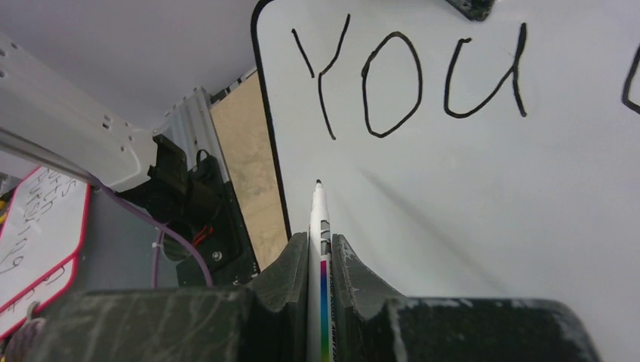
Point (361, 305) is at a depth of 7 cm.
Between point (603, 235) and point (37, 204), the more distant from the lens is point (37, 204).
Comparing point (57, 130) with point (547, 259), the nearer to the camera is point (547, 259).
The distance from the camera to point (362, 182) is 26 cm.
